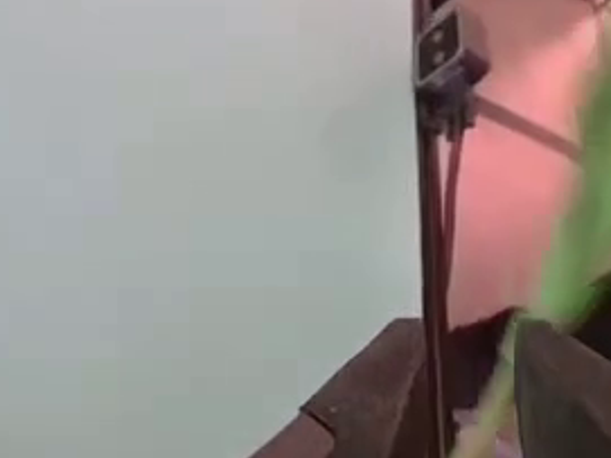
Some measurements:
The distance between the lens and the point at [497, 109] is 210.4 cm.
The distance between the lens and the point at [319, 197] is 40.6 cm.
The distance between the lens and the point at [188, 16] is 41.5 cm.
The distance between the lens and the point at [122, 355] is 31.7 cm.
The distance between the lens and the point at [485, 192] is 192.2 cm.
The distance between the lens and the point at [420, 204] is 44.2 cm.
